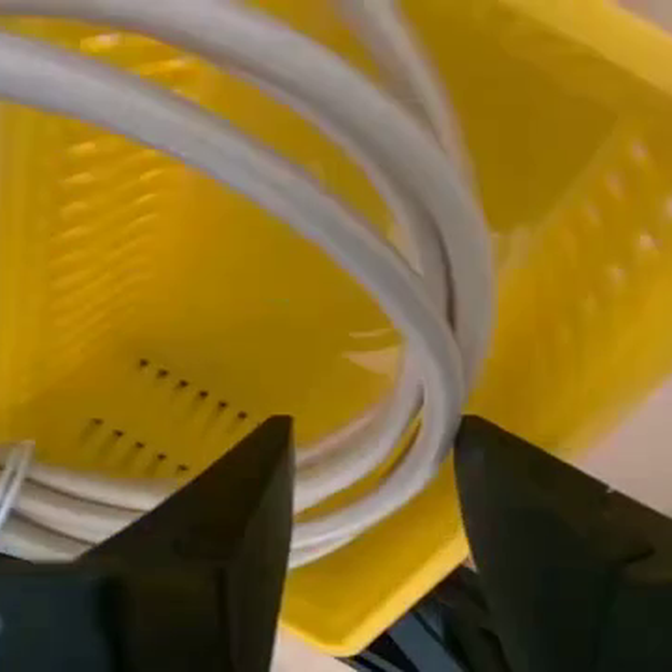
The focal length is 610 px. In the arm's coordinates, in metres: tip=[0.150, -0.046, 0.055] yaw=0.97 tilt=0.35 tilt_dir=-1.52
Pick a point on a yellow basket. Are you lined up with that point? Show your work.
Yellow basket: pixel (600, 206)
Spot straight below the gripper: (385, 430)
Error right in the picture: about 0.036 m
Error up in the picture: about 0.029 m
Picture right, in the arm's axes = (cos(yaw), sin(yaw)) = (cos(0.97), sin(0.97)) = (0.565, 0.825)
Picture up, in the arm's axes = (-sin(yaw), cos(yaw)) = (-0.825, 0.565)
Move = error right * picture right + error up * picture up = 0.036 * (0.565, 0.825) + 0.029 * (-0.825, 0.565) = (-0.004, 0.046) m
New position = tip + move = (0.150, -0.046) + (-0.004, 0.046) = (0.146, 0.000) m
Distance to move = sqrt((-0.004)^2 + 0.046^2) = 0.046 m
Lined up (within 0.02 m)? 0.046 >= 0.02, so no
